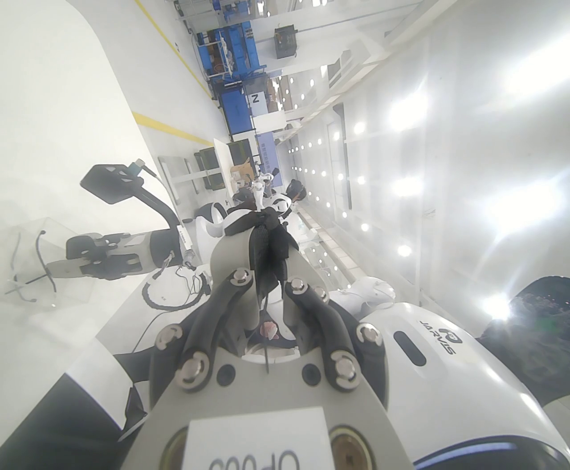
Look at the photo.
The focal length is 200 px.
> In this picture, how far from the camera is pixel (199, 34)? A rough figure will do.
14 ft
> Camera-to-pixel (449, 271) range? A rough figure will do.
12 ft
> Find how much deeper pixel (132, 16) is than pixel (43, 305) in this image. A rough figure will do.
6 ft
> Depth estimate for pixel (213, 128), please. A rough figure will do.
15 ft
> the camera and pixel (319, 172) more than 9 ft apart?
Yes
